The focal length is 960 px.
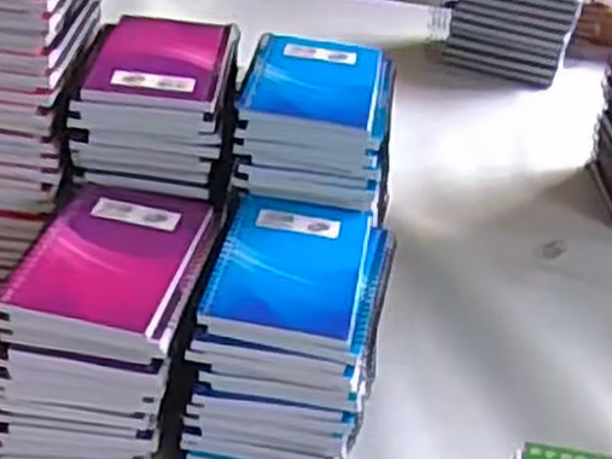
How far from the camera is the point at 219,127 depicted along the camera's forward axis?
1.970 ft

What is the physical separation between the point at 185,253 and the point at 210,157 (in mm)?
80

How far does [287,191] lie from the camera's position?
614 mm

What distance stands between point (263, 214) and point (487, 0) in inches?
25.05

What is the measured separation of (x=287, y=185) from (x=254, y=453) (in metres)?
0.17

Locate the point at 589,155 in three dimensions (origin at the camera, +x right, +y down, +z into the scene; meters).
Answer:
(0.286, -0.075, 0.971)

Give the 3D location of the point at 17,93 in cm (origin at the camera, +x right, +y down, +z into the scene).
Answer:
(-17.6, -8.3, 58.7)

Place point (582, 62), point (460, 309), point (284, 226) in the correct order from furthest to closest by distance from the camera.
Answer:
point (582, 62)
point (460, 309)
point (284, 226)

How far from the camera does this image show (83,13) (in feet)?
2.06

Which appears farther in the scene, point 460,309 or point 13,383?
point 460,309

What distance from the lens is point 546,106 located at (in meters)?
1.09

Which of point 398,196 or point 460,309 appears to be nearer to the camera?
point 460,309

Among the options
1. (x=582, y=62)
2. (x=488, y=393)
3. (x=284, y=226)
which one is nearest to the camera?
(x=284, y=226)

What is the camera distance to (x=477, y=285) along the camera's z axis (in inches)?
29.21

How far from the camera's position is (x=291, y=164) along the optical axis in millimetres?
606

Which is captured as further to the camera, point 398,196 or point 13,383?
point 398,196

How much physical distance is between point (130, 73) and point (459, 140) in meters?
0.46

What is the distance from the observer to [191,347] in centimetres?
50.9

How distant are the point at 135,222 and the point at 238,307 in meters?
0.10

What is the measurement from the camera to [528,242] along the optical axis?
811mm

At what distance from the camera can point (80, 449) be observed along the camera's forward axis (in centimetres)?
54.9

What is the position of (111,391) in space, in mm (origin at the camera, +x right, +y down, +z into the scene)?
(-104, 87, 516)

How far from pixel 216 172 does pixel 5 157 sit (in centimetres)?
13.5
